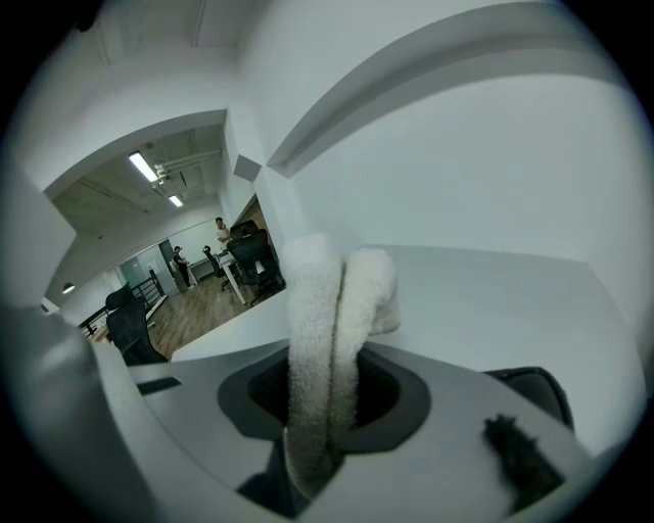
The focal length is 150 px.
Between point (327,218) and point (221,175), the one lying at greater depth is point (221,175).
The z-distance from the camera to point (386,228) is twenty-eight inches.
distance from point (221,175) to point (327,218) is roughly one hundred forty-six inches
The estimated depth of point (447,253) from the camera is nineteen inches.
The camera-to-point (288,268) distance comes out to three inches.
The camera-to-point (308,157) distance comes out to thirty-six inches.
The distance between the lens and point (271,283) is ninety-six inches.
